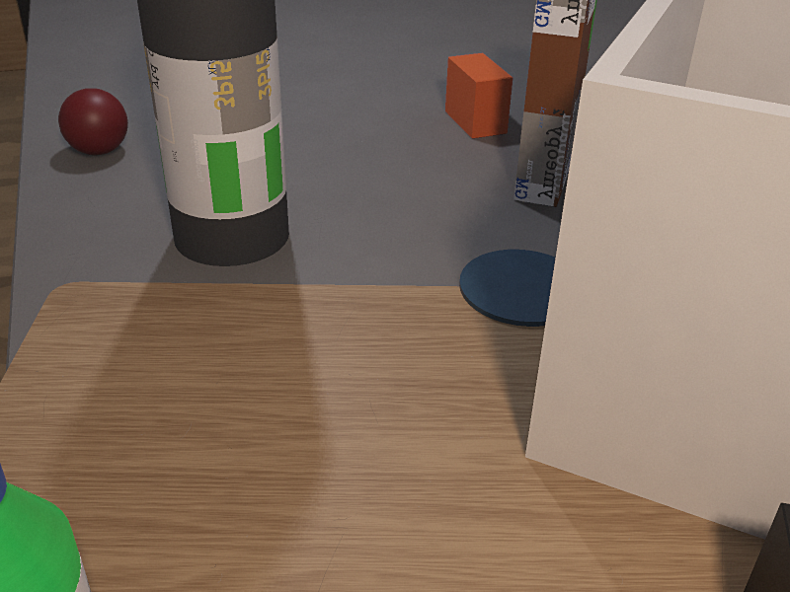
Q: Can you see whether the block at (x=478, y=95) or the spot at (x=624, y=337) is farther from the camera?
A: block at (x=478, y=95)
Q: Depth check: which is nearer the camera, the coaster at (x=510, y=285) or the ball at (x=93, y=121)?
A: coaster
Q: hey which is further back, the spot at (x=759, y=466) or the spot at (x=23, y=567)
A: spot at (x=759, y=466)
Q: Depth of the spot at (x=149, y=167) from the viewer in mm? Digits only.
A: 755
